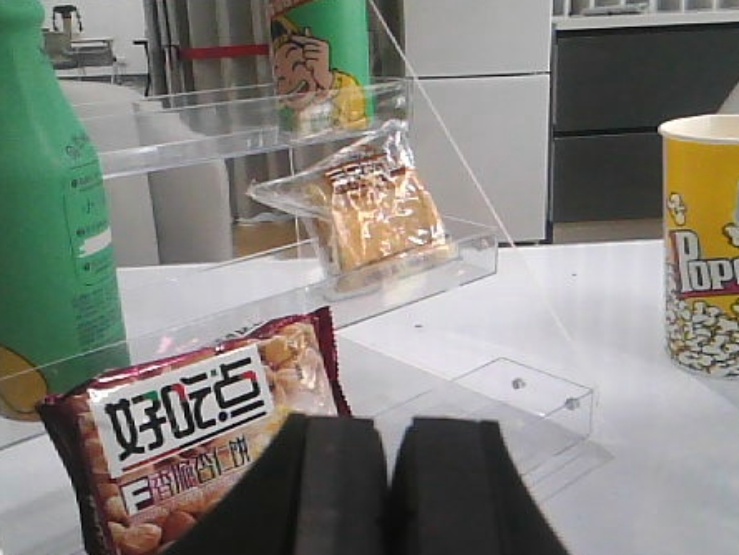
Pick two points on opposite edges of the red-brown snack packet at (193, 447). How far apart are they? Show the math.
True size ~ 13.0 cm
Edges: (75, 488), (342, 396)
Size in pixels = sqrt((342 - 75)**2 + (488 - 396)**2) = 282 px
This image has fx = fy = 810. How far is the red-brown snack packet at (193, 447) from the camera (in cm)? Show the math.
Distance from the camera = focal length * true size / size in pixels = 810 * 13.0 / 282 = 37.3 cm
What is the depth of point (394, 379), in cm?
62.6
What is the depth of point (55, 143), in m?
0.342
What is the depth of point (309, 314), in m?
0.407
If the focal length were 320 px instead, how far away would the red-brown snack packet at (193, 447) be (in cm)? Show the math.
Distance from the camera = focal length * true size / size in pixels = 320 * 13.0 / 282 = 14.8 cm
